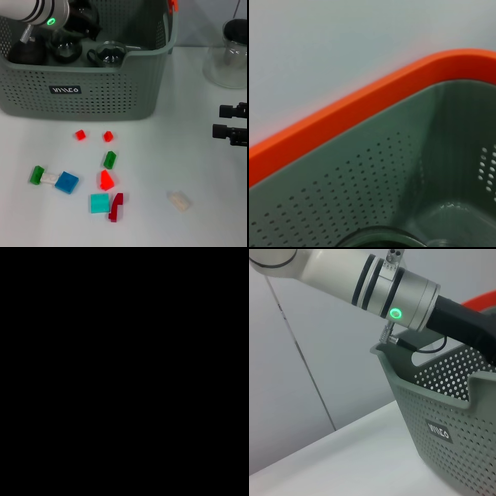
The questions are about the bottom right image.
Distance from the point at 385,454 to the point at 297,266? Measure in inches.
They're about 14.1 in apart.
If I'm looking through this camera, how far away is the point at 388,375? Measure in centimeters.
Close to 52.3 cm.
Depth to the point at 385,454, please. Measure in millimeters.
Depth: 664 mm.
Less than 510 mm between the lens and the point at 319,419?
no
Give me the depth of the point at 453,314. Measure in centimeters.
Estimated at 43.7 cm.
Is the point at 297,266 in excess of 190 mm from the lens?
yes
